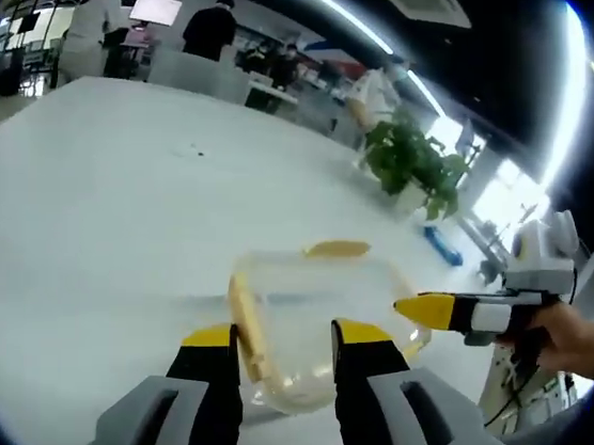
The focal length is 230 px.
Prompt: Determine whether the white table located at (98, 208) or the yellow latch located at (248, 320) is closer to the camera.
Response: yellow latch

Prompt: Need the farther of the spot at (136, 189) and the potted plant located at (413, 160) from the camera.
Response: potted plant located at (413, 160)

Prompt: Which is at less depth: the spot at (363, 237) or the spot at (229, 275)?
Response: spot at (229, 275)

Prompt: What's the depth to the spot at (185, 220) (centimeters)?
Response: 22.8

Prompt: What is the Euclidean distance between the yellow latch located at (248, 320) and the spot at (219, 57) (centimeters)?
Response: 195.2

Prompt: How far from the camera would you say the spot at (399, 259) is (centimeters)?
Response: 41.3

